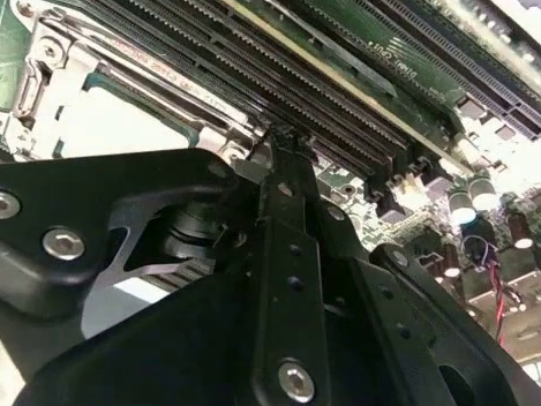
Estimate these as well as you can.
The spot at (x=427, y=198) is at a depth of 150 mm.
Between the spot at (x=179, y=151) and the spot at (x=285, y=105), the greater distance from the camera belongs to the spot at (x=285, y=105).
Along the camera's viewing axis, the spot at (x=177, y=174) is 103 mm out.
From the lens, the spot at (x=419, y=201) is about 149 mm away.
The straight-line distance between the spot at (x=427, y=198) and the spot at (x=177, y=174) is 86 mm.
